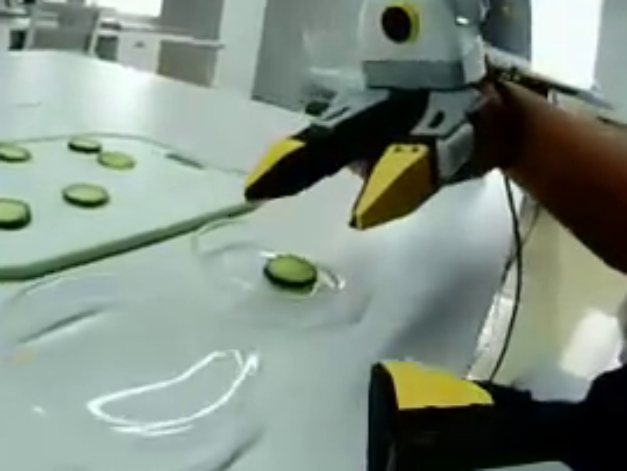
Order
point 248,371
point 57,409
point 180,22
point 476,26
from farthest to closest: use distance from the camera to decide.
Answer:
point 180,22 > point 476,26 > point 248,371 > point 57,409

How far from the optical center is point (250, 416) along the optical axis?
0.186 m

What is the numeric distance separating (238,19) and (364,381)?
4618mm

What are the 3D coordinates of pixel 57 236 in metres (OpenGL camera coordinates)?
(-0.144, -0.005, -0.255)

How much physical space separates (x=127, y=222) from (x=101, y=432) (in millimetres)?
172

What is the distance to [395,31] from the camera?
0.289 meters

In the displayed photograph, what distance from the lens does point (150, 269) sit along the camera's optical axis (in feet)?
0.878

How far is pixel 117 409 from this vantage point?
0.547 feet

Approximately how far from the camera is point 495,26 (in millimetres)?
895

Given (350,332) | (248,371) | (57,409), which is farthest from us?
(350,332)

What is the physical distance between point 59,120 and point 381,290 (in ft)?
1.396

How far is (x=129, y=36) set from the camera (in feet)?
9.412

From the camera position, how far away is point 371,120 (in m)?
0.318

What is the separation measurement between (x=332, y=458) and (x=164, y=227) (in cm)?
19.4

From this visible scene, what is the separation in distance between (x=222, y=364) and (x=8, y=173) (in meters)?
0.236

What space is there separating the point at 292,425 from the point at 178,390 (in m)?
0.047

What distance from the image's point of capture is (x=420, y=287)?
328mm

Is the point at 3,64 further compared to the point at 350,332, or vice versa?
the point at 3,64

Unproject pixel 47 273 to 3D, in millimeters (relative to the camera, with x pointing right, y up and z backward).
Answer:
(-135, -25, -231)

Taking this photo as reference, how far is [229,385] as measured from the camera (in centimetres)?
19.9

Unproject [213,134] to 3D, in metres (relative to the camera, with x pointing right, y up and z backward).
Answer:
(-0.126, 0.127, -0.604)

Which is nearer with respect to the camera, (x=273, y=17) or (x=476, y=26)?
(x=476, y=26)

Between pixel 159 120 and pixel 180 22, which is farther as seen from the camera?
pixel 180 22
